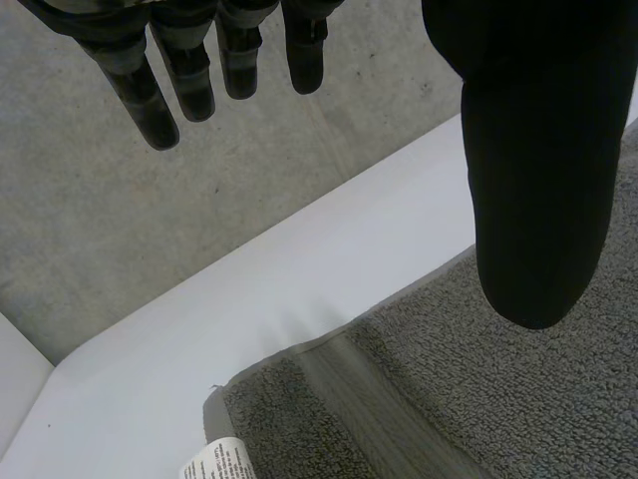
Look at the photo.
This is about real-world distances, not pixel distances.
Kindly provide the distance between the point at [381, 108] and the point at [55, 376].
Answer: 665 mm
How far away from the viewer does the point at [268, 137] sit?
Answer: 644 mm
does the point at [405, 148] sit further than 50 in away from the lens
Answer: no
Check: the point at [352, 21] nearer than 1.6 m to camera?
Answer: yes
